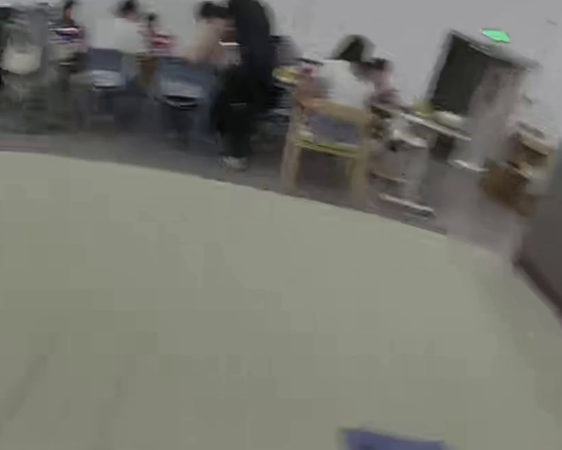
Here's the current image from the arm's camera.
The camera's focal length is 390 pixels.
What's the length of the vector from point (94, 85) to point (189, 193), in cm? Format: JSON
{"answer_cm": 257.3}
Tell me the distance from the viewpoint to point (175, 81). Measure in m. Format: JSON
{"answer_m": 2.897}
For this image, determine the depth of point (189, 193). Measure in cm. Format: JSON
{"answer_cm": 122.2}
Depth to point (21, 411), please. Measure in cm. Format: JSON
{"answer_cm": 41.3}
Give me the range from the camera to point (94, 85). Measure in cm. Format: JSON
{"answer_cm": 310.4}
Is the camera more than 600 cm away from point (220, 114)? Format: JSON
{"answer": false}
